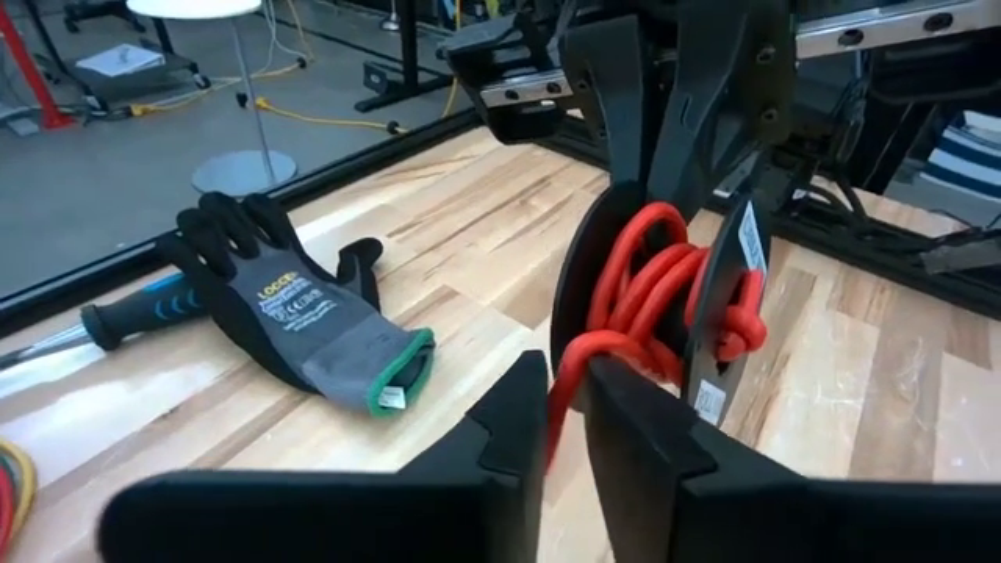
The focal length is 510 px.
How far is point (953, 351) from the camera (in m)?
0.401
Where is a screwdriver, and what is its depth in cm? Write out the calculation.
Pixel: (161, 305)
Endpoints: (90, 305), (107, 351)
Apparent size = √((107 − 90)² + (351 − 305)²) = 49 px
Real size ≈ 3.2 cm
Depth = focal length × real size / apparent size = 510 × 3.2 / 49 = 33.3 cm
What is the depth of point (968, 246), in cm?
42.2
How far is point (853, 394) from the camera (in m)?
0.358
